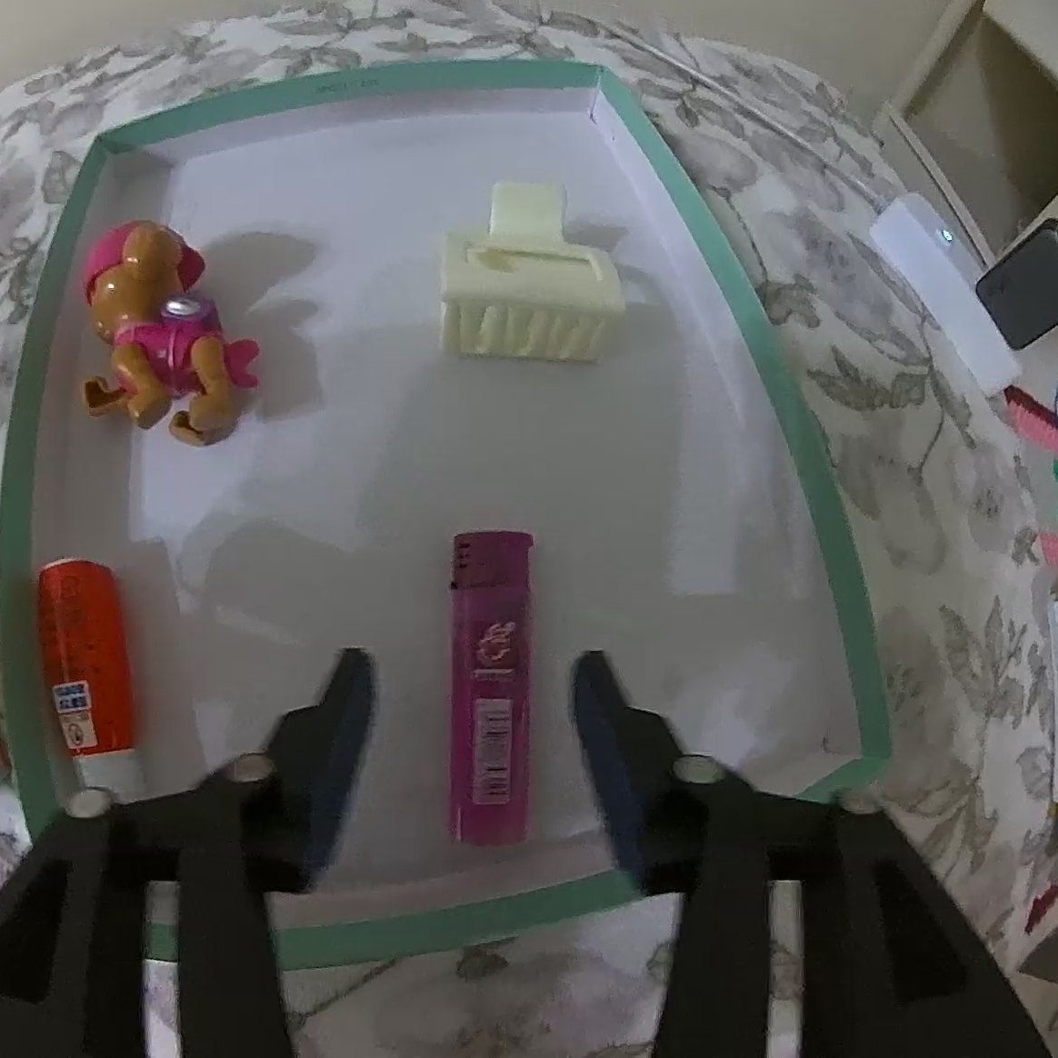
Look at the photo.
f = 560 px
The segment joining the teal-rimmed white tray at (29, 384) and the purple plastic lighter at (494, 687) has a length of 16.3 cm.
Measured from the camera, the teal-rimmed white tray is 13.0 cm away.
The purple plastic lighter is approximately 1.9 cm in width.
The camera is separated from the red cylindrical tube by 11.3 cm.
